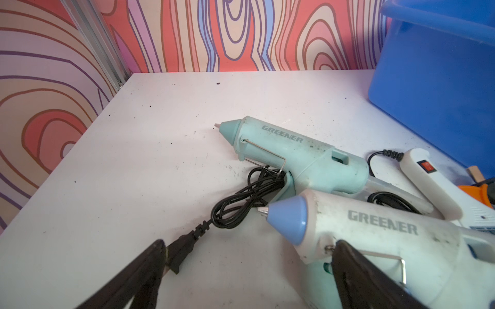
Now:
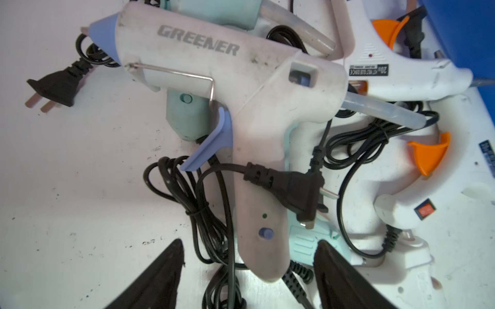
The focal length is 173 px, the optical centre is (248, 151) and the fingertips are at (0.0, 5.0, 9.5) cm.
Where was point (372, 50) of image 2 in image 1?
[482, 213]
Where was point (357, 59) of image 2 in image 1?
[473, 221]
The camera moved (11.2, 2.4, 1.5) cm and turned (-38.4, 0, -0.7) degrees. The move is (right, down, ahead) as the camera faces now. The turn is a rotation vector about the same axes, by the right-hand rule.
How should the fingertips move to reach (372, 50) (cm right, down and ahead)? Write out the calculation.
In image 1: (482, 213)
Lens distortion: small
With the camera's turn undone = (482, 213) rotated by (38.4, 0, 0.7) degrees = (479, 95)
Disparity in x = 479 − 372 = 107 px
Pixels from centre = 479 − 248 = 231 px
Depth = (focal length × move right − pixels from centre × move ahead) / disparity = (173 × 11.2 − 231 × 1.5) / 107 = (1937.6 − 346.5) / 107 = 1591.1 / 107 = 14.9 cm
Right of the camera ≈ 10.7 cm
Down from the camera ≈ -8.1 cm
Offset = (right, down, depth) − fingertips = (10.7, -8.1, 14.9) − (0.0, 5.0, 9.5) = (10.7, -13.1, 5.4) cm
If I closed now, would that point be between the fingertips? no
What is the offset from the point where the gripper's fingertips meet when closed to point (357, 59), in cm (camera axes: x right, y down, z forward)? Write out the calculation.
In image 1: (473, 221)
Lens distortion: small
With the camera's turn undone = (473, 221) rotated by (38.4, 0, 0.7) degrees = (464, 103)
Disparity in x = 464 − 357 = 107 px
Pixels from centre = 464 − 248 = 216 px
Depth = (focal length × move right − pixels from centre × move ahead) / disparity = (173 × 11.2 − 216 × 1.5) / 107 = (1937.6 − 324) / 107 = 1613.6 / 107 = 15.1 cm
Right of the camera ≈ 9.6 cm
Down from the camera ≈ -7.6 cm
Offset = (right, down, depth) − fingertips = (9.6, -7.6, 15.1) − (0.0, 5.0, 9.5) = (9.6, -12.6, 5.6) cm
If I closed now, would that point be between the fingertips? no
